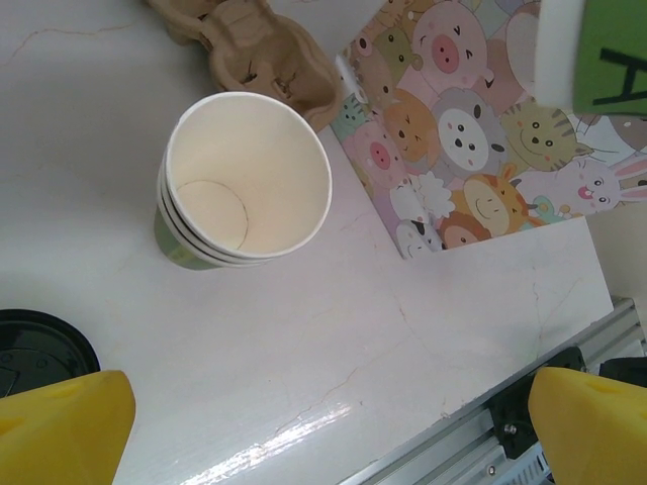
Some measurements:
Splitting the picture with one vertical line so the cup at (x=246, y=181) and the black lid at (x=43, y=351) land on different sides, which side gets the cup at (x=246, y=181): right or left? right
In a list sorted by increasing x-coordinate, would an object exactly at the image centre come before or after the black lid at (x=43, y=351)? after
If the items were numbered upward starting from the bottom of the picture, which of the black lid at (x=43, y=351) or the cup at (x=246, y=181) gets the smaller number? the black lid
